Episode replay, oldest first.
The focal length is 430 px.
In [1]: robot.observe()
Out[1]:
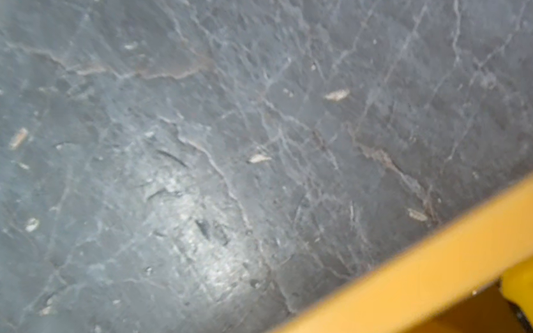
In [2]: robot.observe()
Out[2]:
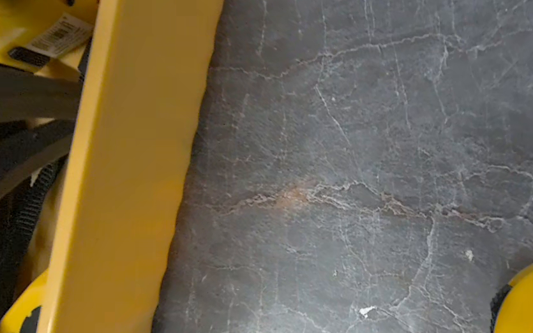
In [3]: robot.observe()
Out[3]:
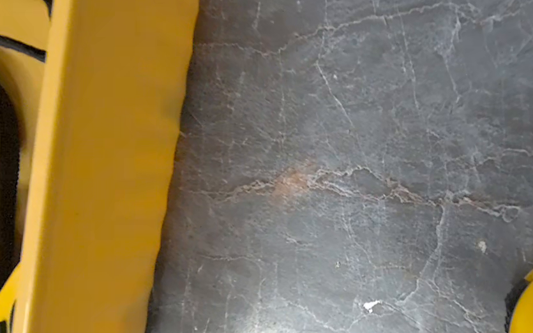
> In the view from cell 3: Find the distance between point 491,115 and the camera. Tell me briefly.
The z-distance from the camera to point 491,115 is 14 centimeters.
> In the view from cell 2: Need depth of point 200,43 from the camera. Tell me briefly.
The distance between the lens and point 200,43 is 20 centimeters.
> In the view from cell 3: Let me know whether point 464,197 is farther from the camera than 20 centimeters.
No.
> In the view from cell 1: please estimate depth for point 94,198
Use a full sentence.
The distance between the camera and point 94,198 comes out to 13 centimeters.
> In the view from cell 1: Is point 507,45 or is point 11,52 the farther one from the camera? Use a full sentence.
Comparing point 507,45 with point 11,52, the object at greater depth is point 11,52.
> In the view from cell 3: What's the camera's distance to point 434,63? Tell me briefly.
From the lens, point 434,63 is about 15 centimeters away.
